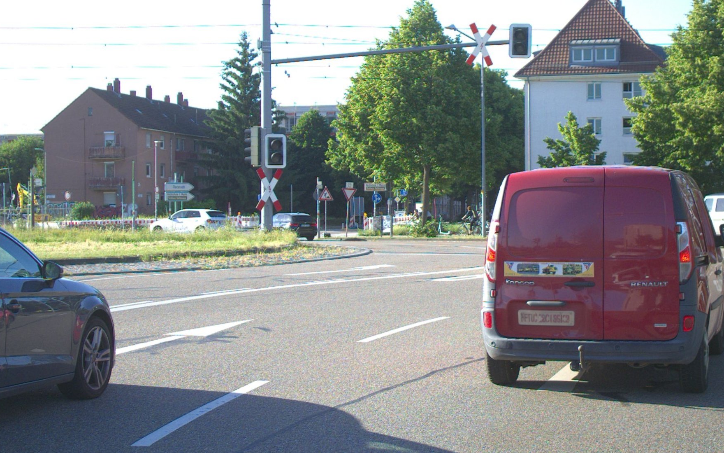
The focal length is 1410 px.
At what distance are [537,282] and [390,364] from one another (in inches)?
108

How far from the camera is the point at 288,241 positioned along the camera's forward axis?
36.6 metres

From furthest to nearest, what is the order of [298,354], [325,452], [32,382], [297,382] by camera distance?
[298,354] → [297,382] → [32,382] → [325,452]

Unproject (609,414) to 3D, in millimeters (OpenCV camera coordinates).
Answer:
(1749, 1319, 9960)

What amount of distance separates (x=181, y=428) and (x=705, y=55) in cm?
5040

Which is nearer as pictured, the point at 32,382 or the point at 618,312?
the point at 32,382

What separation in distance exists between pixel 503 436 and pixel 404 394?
2.09 metres

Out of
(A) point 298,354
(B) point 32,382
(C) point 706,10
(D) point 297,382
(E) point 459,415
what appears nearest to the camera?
(B) point 32,382

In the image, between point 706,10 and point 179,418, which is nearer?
point 179,418

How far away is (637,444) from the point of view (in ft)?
29.5

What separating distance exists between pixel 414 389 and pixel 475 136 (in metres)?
60.8

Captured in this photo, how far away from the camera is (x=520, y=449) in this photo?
881 cm

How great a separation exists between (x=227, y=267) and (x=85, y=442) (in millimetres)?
19099

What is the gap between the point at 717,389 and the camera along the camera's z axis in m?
10.7

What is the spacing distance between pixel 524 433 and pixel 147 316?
8.64 meters

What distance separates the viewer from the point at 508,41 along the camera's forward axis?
41222 millimetres

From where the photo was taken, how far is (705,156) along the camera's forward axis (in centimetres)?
5948

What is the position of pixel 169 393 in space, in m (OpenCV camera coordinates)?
(-1.49, 1.28, 10.92)

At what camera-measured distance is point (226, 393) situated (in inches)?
436

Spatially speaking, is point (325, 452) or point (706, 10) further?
point (706, 10)

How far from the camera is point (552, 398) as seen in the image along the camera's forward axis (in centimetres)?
1094

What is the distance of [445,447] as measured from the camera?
8.80m

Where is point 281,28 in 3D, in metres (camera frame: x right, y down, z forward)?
(-2.32, -5.70, 40.91)
